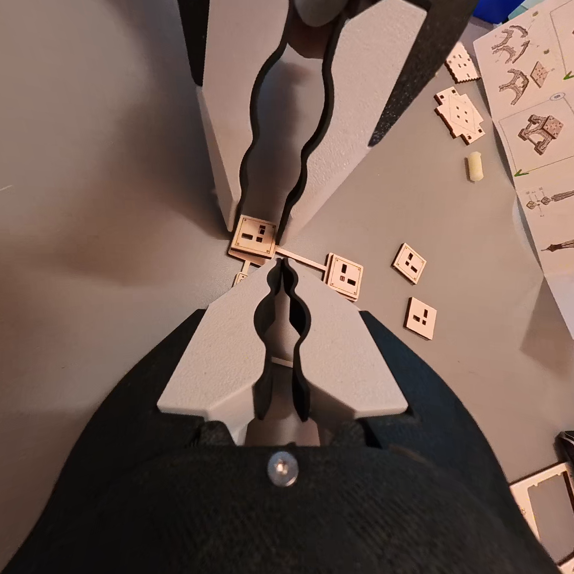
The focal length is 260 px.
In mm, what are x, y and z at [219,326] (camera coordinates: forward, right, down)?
(87, -22, 13)

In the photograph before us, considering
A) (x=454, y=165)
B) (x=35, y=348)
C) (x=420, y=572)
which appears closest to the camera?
(x=420, y=572)

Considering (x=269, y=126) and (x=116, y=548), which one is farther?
(x=269, y=126)

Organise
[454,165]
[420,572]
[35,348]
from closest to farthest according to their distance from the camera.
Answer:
[420,572] → [35,348] → [454,165]

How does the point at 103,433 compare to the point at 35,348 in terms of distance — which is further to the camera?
the point at 35,348

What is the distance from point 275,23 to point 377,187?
13.4 centimetres

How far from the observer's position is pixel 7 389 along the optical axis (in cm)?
10.2

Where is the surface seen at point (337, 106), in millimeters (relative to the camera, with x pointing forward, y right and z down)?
(101, 19, -70)

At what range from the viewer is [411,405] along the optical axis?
0.066 meters

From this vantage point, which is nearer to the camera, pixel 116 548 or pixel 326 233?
pixel 116 548

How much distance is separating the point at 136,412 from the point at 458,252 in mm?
238

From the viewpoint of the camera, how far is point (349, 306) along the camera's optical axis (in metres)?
0.098

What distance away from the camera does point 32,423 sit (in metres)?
0.102

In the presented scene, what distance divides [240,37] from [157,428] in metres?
0.121

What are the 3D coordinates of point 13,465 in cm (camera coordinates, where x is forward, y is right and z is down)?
(9.8, -10.2, 6.6)

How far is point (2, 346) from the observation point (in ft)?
0.341

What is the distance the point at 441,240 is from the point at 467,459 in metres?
0.192

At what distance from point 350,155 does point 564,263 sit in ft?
0.841

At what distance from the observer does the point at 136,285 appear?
126 mm

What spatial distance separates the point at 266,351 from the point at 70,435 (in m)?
0.094

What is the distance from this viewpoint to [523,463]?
189 mm

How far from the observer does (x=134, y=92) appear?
0.146 metres

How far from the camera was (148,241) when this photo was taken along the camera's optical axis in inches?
5.22
